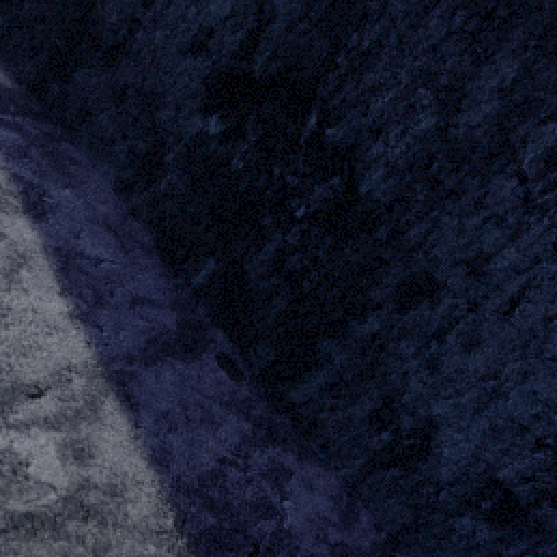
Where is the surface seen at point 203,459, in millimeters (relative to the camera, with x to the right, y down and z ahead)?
(-303, 739, 2714)

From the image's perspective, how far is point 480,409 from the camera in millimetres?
3039

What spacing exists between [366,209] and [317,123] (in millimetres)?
456

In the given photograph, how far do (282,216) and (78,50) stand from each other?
146cm

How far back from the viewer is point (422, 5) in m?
3.18

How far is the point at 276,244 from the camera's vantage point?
351 centimetres

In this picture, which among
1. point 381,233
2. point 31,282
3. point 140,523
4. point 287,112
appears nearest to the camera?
point 140,523

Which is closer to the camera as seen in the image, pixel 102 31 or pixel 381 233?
pixel 381 233

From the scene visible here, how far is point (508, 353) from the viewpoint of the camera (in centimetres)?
299

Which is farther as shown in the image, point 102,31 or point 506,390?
point 102,31

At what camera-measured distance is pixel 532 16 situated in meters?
2.97

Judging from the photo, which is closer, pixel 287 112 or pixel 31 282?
pixel 31 282

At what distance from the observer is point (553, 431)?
2892 millimetres

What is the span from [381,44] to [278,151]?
64cm

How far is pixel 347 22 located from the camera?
10.9 ft

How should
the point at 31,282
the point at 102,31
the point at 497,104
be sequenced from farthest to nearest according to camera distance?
1. the point at 102,31
2. the point at 497,104
3. the point at 31,282

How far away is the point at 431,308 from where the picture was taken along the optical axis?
315 centimetres

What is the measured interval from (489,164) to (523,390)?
970 mm

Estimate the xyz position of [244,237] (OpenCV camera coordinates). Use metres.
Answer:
(-0.16, -0.17, 3.59)

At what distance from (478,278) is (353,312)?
606mm

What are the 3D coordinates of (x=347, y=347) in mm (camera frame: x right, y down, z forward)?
(339, 353, 3340)

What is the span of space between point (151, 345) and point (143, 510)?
953mm

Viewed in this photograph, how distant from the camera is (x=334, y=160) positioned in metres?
3.36
